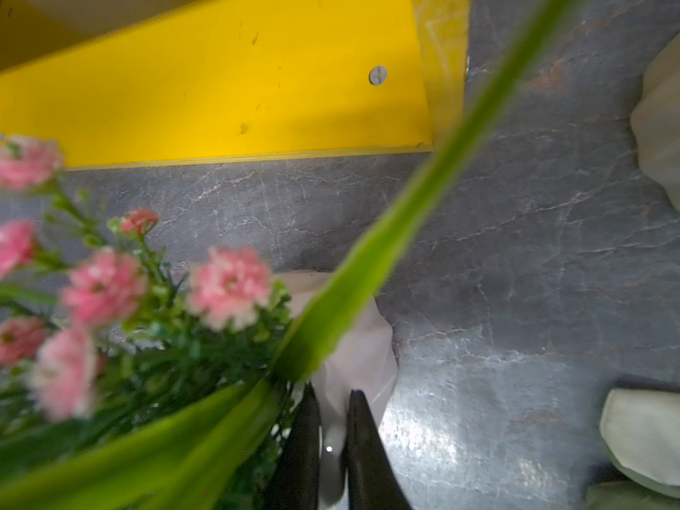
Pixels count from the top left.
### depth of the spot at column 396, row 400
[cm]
16 cm

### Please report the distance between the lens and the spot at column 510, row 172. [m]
0.14 m

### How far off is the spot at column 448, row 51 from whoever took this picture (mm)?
75 mm

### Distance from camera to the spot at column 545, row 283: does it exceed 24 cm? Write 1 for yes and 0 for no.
0

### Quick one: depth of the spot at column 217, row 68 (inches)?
7 in

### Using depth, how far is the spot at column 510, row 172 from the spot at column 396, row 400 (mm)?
123 mm

